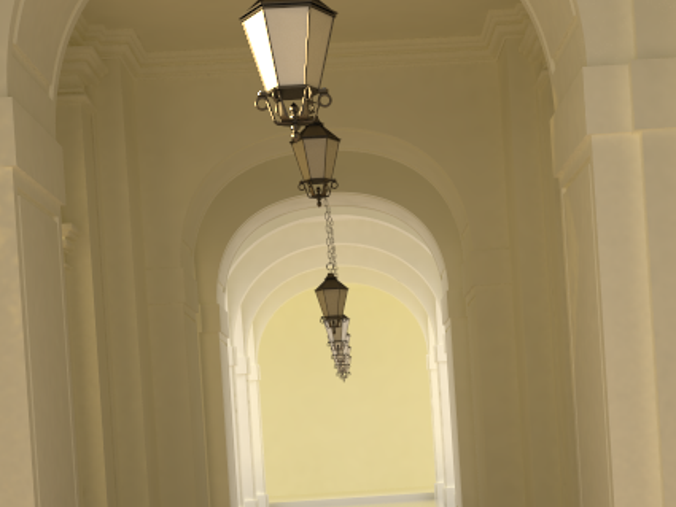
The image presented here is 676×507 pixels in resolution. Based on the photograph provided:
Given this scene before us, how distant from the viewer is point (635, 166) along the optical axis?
348 inches

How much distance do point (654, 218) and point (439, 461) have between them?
29.9m

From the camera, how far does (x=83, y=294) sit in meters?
15.5

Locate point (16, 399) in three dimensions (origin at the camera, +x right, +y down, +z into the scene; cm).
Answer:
(-198, 91, 868)

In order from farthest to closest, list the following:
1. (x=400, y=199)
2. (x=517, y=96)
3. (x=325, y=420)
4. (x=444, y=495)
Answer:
(x=325, y=420), (x=444, y=495), (x=400, y=199), (x=517, y=96)

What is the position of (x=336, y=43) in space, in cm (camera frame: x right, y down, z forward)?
(0, -251, 1749)

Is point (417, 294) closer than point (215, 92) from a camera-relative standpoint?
No

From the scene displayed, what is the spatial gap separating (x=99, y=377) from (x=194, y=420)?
238 centimetres

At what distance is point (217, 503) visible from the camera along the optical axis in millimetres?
21401

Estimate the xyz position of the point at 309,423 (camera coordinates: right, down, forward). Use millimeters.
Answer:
(-903, 5341, 43571)

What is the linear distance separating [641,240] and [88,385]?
27.1 feet

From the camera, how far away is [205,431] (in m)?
21.5

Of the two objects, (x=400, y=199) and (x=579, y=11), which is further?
(x=400, y=199)

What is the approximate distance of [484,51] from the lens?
57.6 feet

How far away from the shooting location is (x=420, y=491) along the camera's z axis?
128 ft

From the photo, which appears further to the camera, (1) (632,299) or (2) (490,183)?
(2) (490,183)

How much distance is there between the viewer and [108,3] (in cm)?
1563

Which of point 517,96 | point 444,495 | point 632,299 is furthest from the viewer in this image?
point 444,495

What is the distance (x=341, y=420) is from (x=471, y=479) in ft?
73.2

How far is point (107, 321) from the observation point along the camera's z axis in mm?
16066

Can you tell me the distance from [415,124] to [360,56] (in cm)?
106

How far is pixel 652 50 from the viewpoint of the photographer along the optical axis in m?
8.82

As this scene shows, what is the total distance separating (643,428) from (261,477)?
30.0 metres
